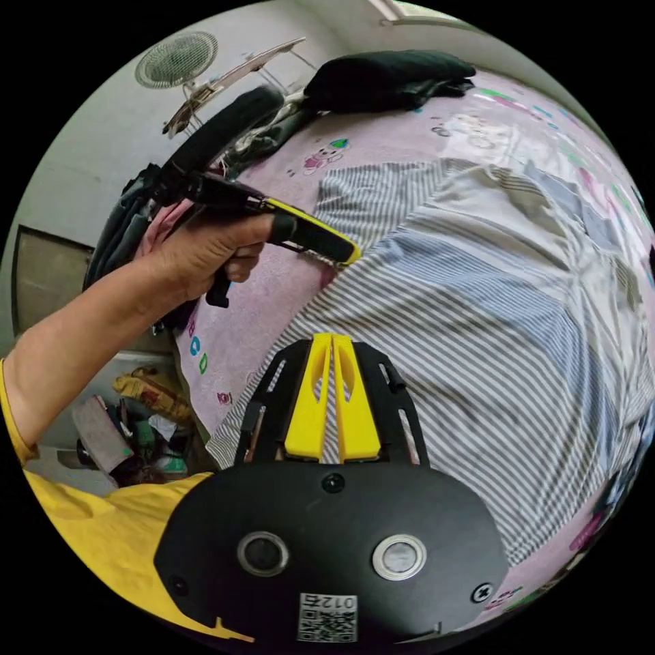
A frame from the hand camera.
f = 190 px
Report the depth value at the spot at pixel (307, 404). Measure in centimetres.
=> About 7.3 centimetres from the camera.
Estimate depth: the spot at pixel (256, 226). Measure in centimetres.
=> Roughly 12.9 centimetres.
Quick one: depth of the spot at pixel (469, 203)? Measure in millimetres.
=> 168 millimetres from the camera.
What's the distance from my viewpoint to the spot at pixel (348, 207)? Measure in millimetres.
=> Close to 246 millimetres.
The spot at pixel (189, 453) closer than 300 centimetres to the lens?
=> yes
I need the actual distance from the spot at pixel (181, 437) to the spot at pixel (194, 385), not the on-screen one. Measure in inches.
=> I get 85.2 inches.
